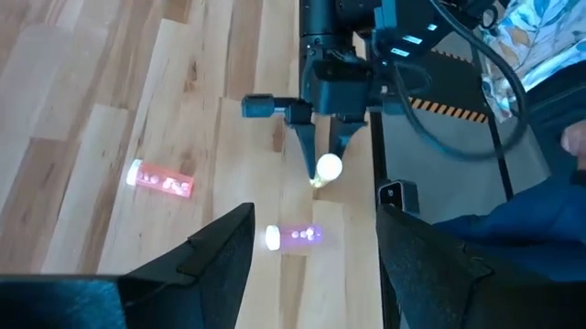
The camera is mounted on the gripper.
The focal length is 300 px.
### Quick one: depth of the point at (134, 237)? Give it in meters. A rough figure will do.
about 0.30 m

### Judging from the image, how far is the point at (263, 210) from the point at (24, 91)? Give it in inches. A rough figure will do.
about 11 in

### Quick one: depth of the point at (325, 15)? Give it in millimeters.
about 281 mm

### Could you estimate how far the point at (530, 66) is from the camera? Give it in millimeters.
about 1824 mm

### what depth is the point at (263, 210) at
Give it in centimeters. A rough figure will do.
about 35 cm

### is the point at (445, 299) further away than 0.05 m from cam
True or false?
true

